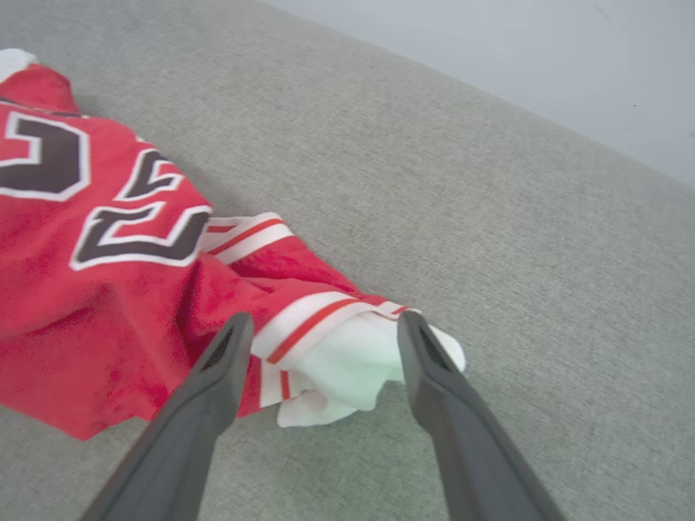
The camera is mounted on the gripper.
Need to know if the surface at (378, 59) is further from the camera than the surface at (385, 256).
Yes.

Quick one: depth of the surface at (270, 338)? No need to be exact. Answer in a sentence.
From where the picture was taken, the surface at (270, 338) is about 5 inches away.

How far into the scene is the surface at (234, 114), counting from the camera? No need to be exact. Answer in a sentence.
The camera sees the surface at (234, 114) at a depth of 10 inches.

